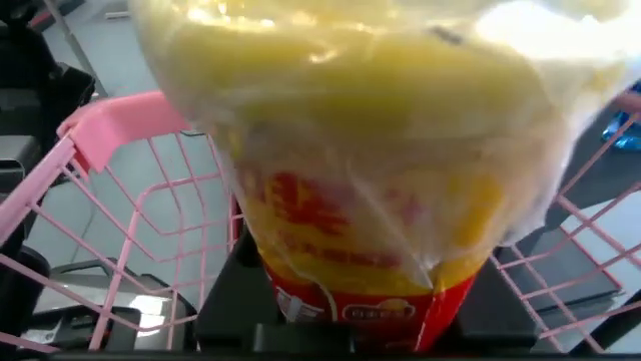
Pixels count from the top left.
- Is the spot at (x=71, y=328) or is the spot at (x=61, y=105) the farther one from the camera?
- the spot at (x=71, y=328)
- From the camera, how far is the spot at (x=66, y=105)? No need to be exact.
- 50 cm
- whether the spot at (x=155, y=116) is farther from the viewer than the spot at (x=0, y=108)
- nope
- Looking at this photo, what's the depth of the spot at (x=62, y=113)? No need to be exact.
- 49 cm
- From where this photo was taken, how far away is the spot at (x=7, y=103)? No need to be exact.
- 45 cm
